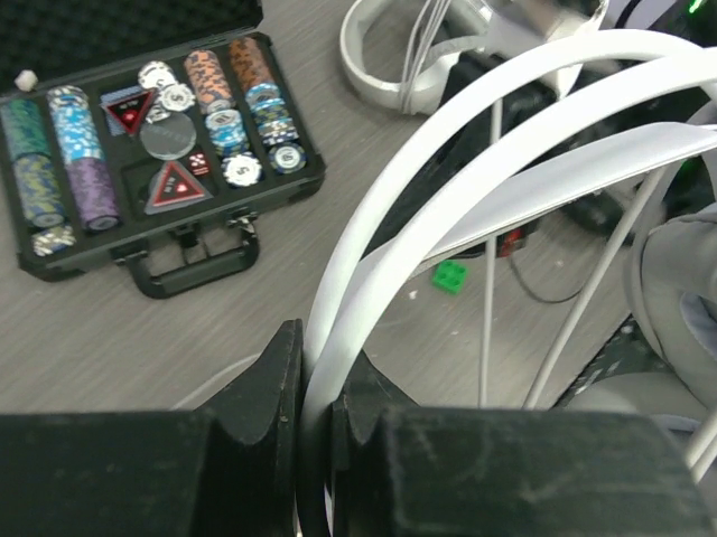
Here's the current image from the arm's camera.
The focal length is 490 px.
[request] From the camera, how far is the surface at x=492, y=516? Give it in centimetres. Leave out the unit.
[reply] 3.1
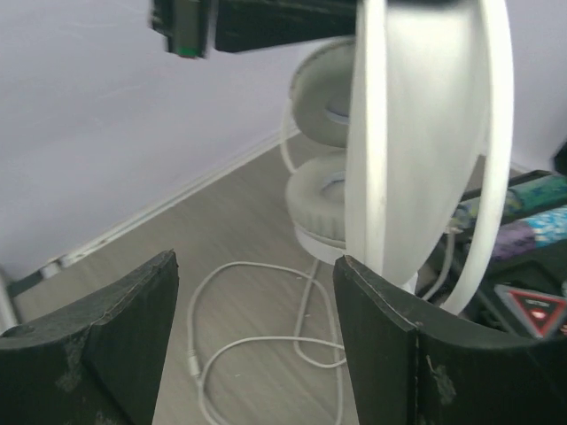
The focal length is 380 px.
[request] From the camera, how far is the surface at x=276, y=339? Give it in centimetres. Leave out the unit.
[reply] 44.8
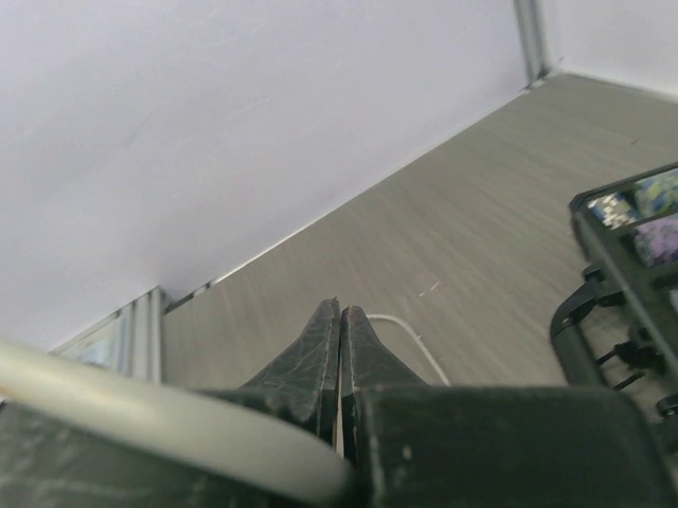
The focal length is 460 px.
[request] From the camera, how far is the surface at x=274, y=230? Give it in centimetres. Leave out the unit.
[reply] 76.9
